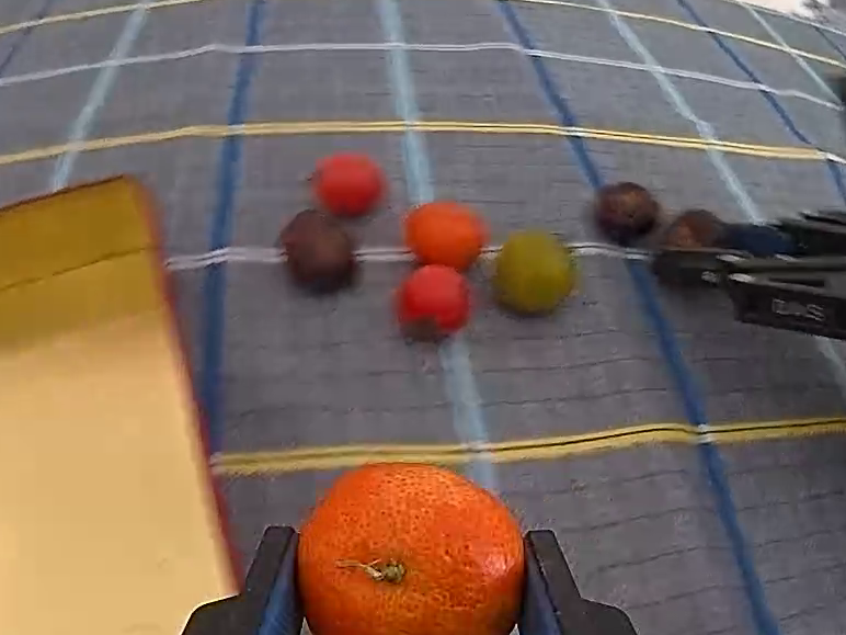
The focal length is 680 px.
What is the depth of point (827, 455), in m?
0.272
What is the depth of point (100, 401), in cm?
26.1
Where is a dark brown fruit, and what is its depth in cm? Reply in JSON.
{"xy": [315, 244], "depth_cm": 29.1}
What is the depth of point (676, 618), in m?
0.225
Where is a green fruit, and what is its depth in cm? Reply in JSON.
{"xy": [534, 269], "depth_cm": 28.5}
